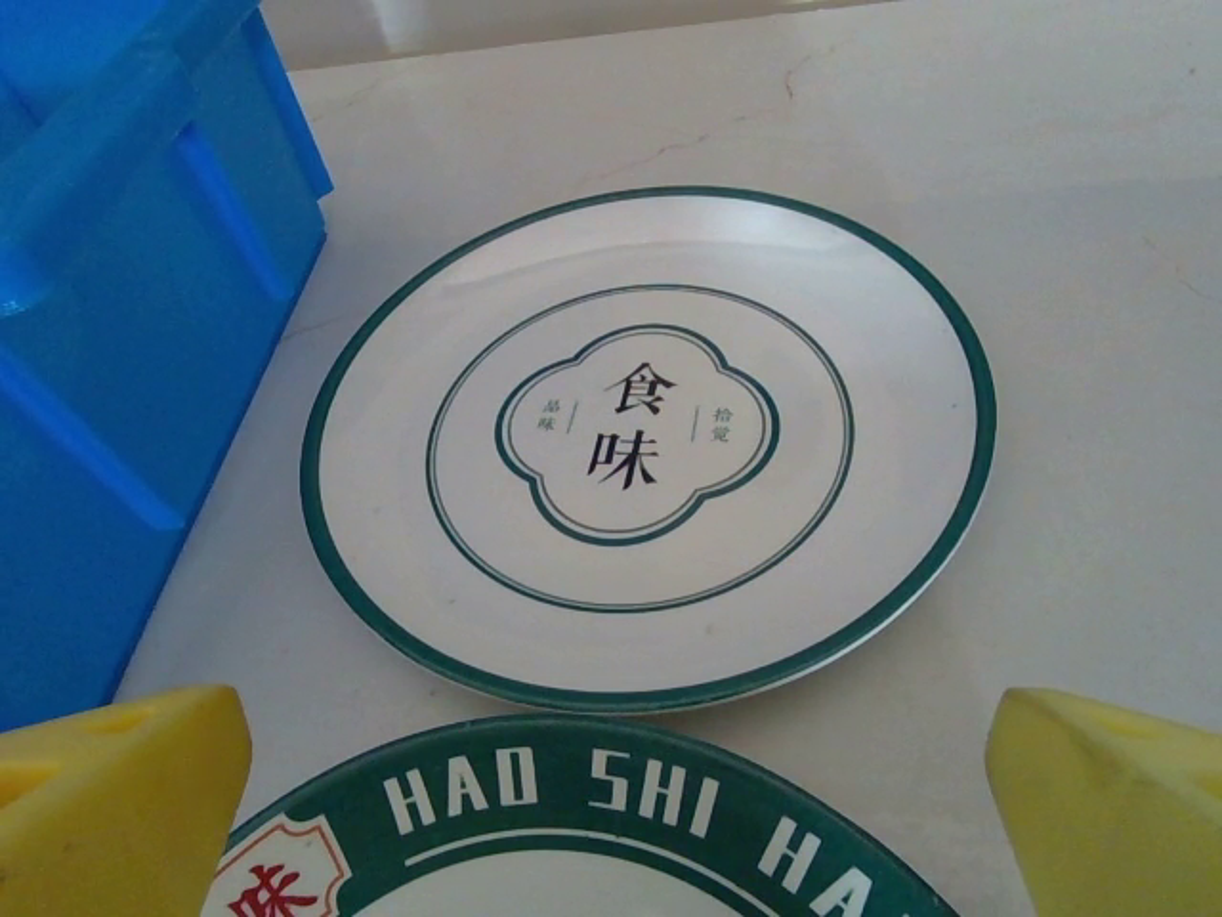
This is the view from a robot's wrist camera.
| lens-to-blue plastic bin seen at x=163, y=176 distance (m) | 0.195 |
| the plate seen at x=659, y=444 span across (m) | 0.172 |
